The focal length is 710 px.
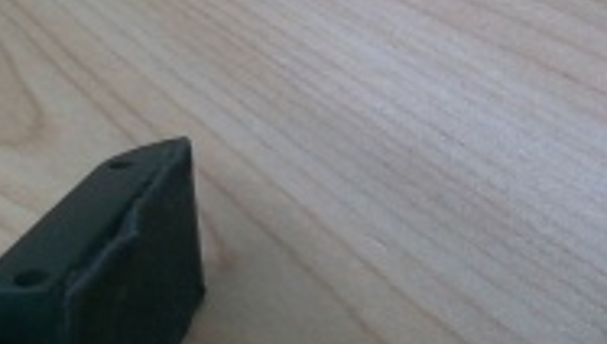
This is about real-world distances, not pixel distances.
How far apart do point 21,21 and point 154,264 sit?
0.244 ft

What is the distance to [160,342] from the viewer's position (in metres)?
0.081

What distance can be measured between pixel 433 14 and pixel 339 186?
0.037 m

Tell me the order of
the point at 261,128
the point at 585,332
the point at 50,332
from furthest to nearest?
the point at 261,128 > the point at 585,332 > the point at 50,332

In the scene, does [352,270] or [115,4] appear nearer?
[352,270]

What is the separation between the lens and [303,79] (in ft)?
0.395

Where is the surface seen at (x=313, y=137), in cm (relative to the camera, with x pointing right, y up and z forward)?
(0.2, 0.6, 11.5)

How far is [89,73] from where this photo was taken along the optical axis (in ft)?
0.414

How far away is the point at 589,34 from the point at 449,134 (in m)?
0.033

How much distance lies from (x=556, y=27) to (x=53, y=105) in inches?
3.43

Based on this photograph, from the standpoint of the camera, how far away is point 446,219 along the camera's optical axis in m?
0.106

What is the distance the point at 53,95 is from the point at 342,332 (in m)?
0.064

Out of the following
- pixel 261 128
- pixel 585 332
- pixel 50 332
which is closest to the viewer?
pixel 50 332

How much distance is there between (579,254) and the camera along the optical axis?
101 millimetres

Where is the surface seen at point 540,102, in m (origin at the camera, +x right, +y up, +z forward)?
(0.039, 0.012, 0.113)

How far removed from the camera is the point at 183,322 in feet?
0.319

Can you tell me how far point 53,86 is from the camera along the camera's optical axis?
12.6 cm

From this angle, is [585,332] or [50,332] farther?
[585,332]

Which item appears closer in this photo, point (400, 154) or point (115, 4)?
point (400, 154)

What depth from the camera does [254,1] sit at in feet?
0.424

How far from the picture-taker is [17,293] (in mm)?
61

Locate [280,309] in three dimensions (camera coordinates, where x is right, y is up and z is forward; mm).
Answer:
(-3, -20, 103)
